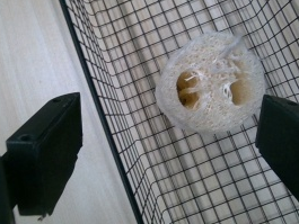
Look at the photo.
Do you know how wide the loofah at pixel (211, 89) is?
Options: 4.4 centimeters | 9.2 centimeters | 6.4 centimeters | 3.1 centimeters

6.4 centimeters

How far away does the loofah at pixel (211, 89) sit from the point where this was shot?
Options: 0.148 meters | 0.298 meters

0.148 meters

